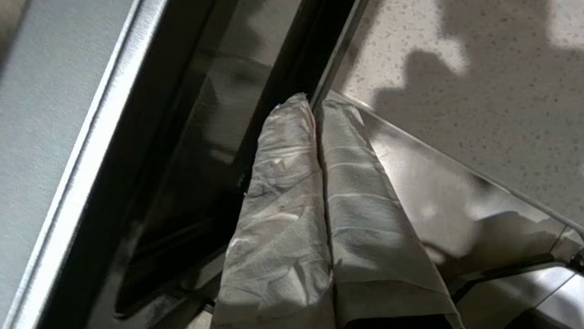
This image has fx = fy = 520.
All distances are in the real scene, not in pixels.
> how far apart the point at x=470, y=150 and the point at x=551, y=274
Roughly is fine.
roughly 29 in
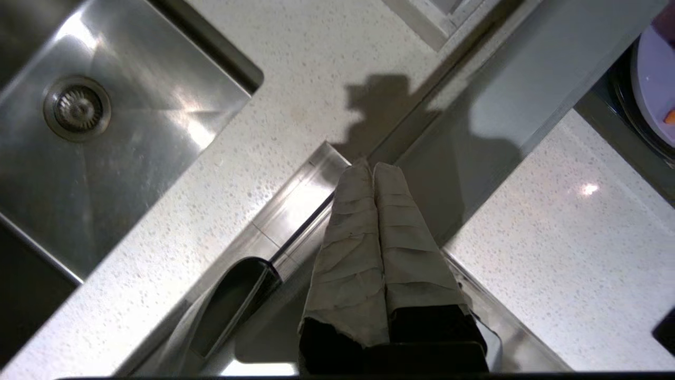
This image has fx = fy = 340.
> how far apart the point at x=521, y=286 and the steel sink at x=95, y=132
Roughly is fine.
roughly 23 in
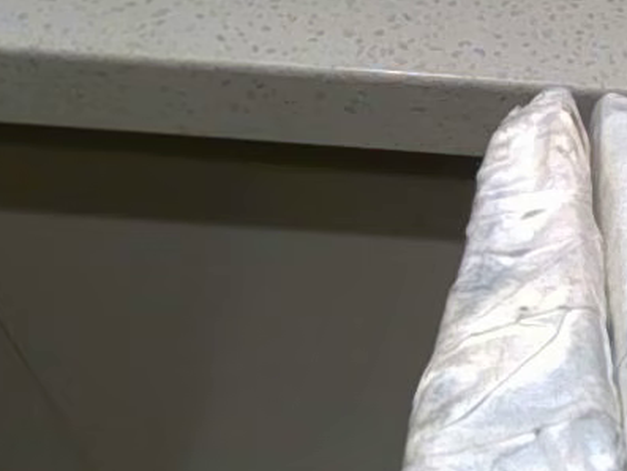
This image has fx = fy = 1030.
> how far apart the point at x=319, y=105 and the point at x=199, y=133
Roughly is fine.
roughly 2 in
